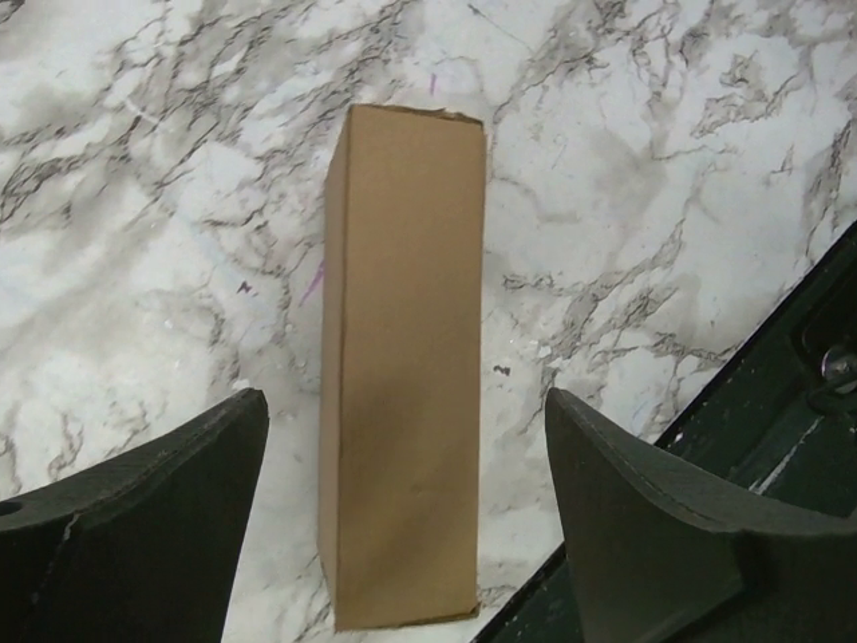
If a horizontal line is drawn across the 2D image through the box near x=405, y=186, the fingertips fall below it.
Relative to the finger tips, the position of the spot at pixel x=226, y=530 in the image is lower.
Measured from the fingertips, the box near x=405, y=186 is 3.4 in away.
